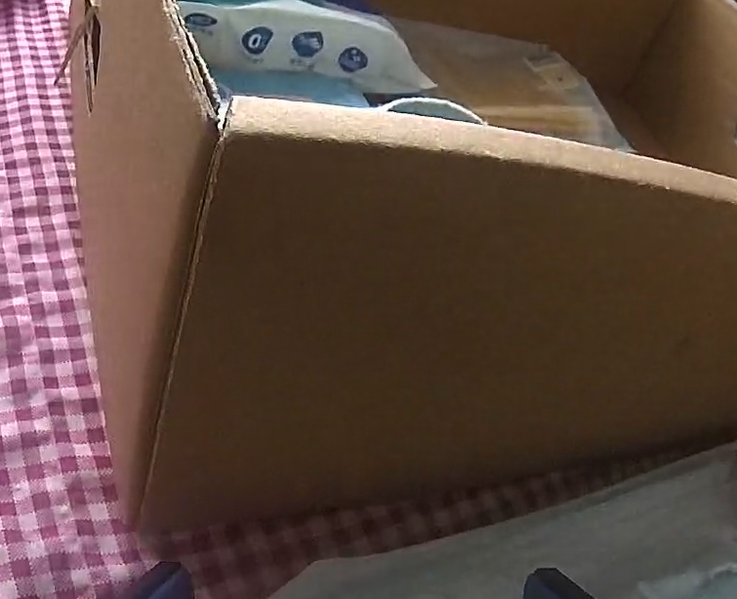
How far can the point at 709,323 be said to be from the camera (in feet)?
0.543

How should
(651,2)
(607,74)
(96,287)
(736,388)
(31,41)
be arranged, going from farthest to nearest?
(607,74), (651,2), (31,41), (736,388), (96,287)

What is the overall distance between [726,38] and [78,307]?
390mm

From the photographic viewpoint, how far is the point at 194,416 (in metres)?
0.125

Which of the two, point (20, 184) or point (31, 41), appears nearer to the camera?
point (20, 184)

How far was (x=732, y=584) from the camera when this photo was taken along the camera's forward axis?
19.3 centimetres

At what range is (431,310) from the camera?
12.4cm

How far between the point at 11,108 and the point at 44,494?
0.533 ft

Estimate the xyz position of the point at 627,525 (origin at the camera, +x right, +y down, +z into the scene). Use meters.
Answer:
(0.076, 0.064, 0.197)

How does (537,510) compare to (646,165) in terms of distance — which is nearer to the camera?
(646,165)

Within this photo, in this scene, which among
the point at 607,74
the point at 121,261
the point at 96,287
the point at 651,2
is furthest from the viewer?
the point at 607,74

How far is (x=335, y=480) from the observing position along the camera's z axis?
0.164 meters

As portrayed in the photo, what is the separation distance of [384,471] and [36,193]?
14.5 centimetres

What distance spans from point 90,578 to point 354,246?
99 mm

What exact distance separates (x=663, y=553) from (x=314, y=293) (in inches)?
5.77

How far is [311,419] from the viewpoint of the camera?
140 millimetres

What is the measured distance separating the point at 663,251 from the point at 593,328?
2.3 cm

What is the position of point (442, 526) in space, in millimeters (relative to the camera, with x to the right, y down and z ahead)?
(20, 60, 189)

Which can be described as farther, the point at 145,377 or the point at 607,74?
the point at 607,74

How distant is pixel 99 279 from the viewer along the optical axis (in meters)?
0.172

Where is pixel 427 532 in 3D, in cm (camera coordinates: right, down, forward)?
(1.6, 6.1, 18.6)

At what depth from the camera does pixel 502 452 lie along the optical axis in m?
0.184

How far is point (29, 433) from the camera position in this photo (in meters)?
0.165
